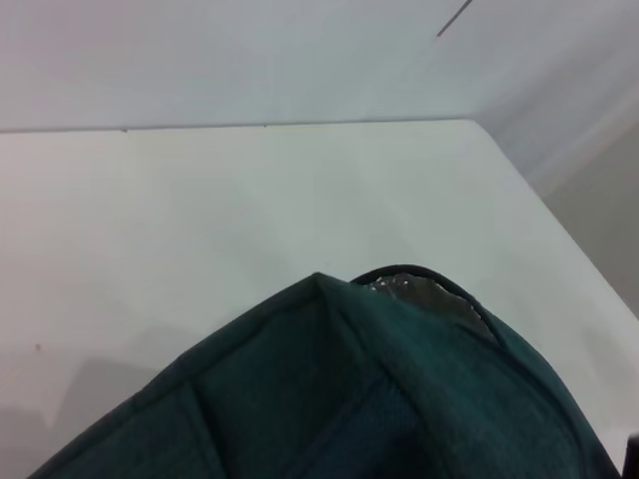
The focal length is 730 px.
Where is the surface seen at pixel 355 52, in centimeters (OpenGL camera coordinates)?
(2.6, 13.7, -54.1)

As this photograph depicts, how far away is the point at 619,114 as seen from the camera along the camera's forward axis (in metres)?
1.21

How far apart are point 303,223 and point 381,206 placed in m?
0.10

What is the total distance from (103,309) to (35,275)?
0.04 meters

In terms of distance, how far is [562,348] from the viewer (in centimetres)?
65.1

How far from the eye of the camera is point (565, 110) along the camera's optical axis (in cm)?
100.9

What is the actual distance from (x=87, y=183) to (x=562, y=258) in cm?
51.5

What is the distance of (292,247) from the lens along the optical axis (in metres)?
0.51

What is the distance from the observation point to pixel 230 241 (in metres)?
0.47

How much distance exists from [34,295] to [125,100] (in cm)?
13.9

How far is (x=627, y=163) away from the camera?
139.5 cm

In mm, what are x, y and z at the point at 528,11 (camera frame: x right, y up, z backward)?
(181, 198, -644)

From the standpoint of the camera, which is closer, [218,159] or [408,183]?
[218,159]

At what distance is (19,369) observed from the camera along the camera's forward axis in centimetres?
33.2

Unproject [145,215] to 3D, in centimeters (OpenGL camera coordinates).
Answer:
(-10.3, 1.4, -43.8)

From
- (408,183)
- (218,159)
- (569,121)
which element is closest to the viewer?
(218,159)

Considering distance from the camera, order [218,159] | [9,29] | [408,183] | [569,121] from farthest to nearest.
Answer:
[569,121] → [408,183] → [218,159] → [9,29]

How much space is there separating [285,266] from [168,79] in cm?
13.9

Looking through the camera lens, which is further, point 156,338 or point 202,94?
point 202,94

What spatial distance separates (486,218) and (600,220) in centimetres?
82.8

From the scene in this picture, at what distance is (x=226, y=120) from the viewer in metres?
0.53

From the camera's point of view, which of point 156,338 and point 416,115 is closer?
point 156,338

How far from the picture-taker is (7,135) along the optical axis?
0.41m
